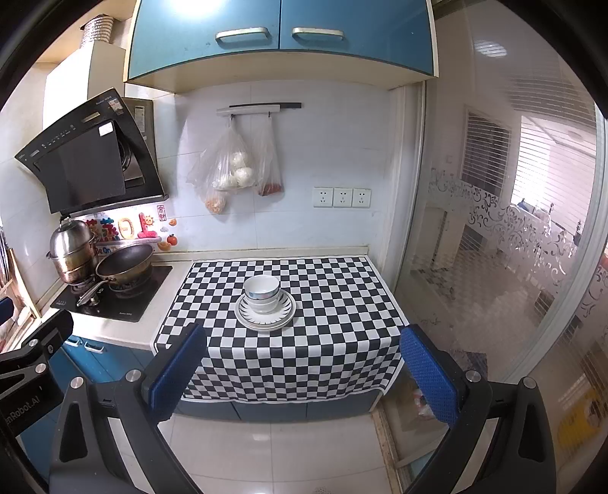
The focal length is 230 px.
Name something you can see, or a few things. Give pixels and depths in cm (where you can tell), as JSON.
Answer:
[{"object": "glass sliding door", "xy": [494, 247]}, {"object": "black-and-white checked cloth", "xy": [334, 304], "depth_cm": 87.4}]

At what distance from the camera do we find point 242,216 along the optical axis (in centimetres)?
107.3

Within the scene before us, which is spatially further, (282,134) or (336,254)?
(336,254)

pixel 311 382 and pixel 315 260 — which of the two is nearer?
pixel 311 382

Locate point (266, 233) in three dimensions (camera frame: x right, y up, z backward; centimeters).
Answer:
(-16.9, 12.0, -113.0)

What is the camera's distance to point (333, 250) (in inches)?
46.96

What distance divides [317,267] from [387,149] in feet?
2.126

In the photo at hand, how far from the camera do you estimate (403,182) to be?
0.874 meters

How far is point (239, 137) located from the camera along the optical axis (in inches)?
33.07

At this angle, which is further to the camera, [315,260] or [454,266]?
[315,260]

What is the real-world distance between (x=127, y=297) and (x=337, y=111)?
1237mm

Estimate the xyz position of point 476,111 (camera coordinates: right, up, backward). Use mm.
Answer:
(493, 411, -421)

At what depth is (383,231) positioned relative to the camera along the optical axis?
3.557 feet

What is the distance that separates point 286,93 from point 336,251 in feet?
2.620

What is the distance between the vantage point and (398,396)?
95.9 cm

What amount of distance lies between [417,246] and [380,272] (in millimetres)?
268

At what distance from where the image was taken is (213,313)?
32.01 inches

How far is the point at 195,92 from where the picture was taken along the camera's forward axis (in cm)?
74.9
